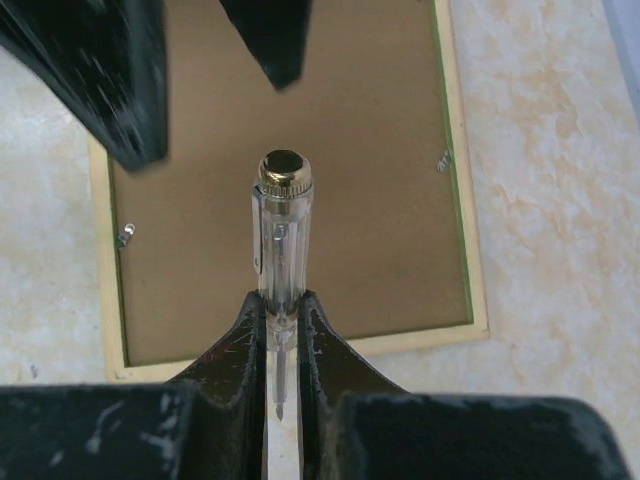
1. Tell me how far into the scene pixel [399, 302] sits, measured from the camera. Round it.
Somewhere near 40 cm.
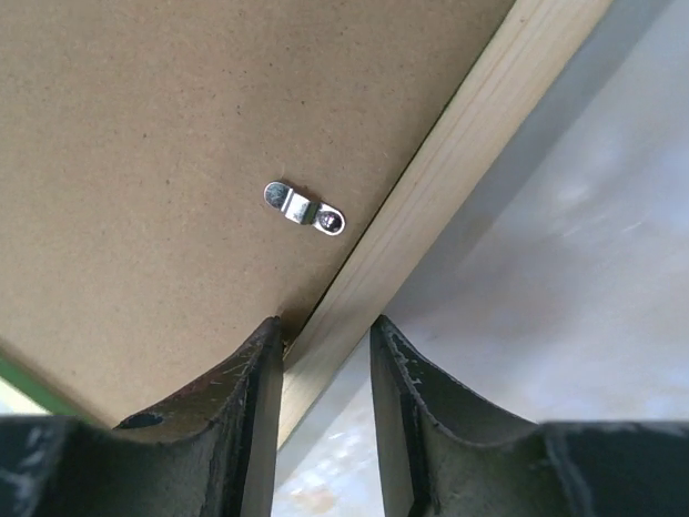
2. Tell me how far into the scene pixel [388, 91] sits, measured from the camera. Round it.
Somewhere near 12 cm.
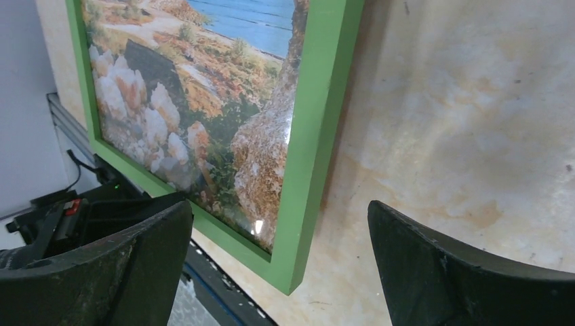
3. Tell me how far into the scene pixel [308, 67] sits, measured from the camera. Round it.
Somewhere near 16 cm.
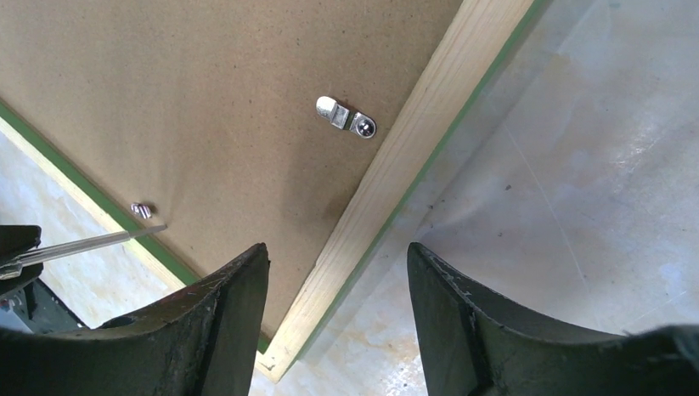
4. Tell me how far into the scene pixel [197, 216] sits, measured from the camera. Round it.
Somewhere near 20 cm.
